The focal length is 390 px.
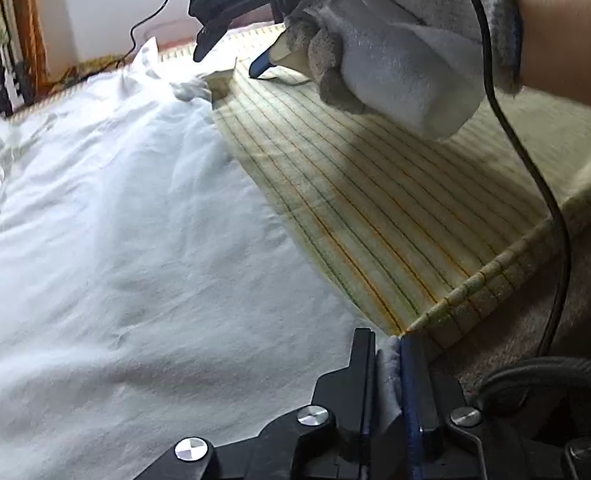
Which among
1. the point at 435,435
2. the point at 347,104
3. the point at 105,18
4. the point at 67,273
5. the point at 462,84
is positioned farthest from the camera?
the point at 105,18

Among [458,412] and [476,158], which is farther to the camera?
[476,158]

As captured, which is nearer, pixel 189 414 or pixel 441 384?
pixel 441 384

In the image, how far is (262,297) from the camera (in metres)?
0.15

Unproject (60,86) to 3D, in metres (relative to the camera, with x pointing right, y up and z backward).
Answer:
(-0.374, 0.223, -0.484)

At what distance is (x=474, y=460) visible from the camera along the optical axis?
6.3 centimetres

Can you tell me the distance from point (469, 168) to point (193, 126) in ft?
0.61

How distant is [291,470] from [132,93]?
368 millimetres

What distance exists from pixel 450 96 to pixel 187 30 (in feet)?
1.78

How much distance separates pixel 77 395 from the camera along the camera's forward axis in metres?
0.13

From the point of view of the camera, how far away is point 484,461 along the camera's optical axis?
0.06 metres

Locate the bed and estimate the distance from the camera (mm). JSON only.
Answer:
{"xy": [408, 204], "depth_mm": 183}

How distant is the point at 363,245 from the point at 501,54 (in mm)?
107

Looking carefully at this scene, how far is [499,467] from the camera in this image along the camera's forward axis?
0.182 feet

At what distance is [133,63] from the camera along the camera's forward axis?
37.7cm

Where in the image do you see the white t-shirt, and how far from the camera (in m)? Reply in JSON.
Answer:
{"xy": [121, 229], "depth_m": 0.191}

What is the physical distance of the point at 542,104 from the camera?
25.0 cm

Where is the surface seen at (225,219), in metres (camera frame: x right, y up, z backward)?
(-0.034, 0.010, -0.187)

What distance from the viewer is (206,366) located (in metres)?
0.13
